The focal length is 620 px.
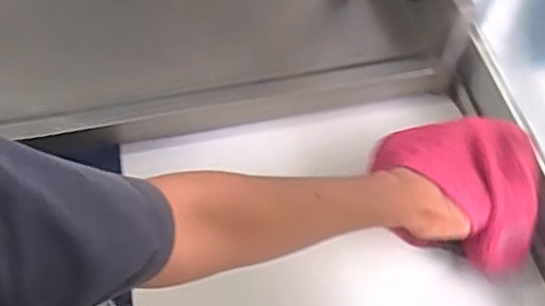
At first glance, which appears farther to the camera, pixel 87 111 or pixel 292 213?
pixel 87 111

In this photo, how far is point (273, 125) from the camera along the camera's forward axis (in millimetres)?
753

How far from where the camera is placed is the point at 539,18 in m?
1.320

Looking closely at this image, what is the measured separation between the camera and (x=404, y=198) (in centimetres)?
55.7

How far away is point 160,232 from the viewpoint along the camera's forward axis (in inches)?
14.24

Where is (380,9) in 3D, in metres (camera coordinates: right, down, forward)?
(0.147, -0.195, 0.841)

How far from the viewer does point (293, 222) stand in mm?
473

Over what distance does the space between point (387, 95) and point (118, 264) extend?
50.9cm

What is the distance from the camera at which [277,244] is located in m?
0.474

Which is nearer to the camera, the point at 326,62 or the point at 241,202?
the point at 241,202

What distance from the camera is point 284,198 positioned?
1.548ft

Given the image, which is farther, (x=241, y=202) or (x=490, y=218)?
(x=490, y=218)

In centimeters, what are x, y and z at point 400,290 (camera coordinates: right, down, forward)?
(12.8, 13.7, 62.3)

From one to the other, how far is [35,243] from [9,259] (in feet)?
0.043

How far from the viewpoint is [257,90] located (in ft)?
2.384

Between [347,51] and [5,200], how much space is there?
22.55 inches

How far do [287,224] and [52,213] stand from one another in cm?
21.8

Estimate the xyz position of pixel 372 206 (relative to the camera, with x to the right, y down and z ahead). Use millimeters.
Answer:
(86, 46, 532)

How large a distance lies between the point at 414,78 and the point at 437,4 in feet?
0.335

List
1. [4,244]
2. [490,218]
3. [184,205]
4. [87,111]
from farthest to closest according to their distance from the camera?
[87,111] → [490,218] → [184,205] → [4,244]

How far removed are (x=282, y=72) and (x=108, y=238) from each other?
0.461m

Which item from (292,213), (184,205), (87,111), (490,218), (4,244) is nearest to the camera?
(4,244)

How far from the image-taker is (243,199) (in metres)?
0.444
